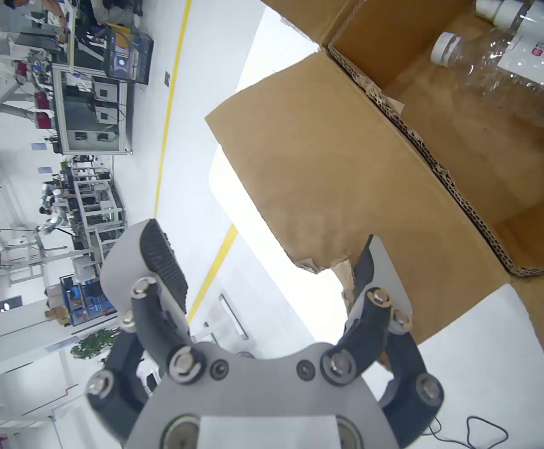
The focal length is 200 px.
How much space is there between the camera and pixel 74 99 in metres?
2.539

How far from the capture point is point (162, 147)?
228.1 centimetres

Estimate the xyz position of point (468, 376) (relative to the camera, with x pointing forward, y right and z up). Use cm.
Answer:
(72.3, 81.9, -60.4)

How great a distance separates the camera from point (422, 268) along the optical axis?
0.401ft

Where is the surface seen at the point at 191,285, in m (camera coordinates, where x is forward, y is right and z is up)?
(2.492, -0.912, -0.737)

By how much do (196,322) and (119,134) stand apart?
9.434 feet

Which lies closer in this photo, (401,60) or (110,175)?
(401,60)

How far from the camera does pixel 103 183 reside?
447.2 cm

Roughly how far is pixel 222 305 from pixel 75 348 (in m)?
5.073

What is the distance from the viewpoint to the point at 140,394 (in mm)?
64

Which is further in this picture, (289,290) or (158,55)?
(158,55)

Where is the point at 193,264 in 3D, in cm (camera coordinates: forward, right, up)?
(232.3, -82.3, -43.6)

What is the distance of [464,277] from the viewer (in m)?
0.115

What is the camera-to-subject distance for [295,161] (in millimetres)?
152

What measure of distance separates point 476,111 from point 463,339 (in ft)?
3.085

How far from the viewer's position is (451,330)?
2.477ft

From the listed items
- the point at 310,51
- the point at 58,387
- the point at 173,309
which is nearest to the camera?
the point at 173,309

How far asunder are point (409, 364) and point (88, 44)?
3323mm

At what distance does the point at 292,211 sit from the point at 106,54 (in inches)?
115.87

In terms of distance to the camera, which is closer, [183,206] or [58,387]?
[183,206]

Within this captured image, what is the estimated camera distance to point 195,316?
262.4 centimetres

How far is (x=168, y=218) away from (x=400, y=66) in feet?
8.975

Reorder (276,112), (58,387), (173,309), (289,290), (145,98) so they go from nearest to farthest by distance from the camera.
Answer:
1. (173,309)
2. (276,112)
3. (289,290)
4. (145,98)
5. (58,387)
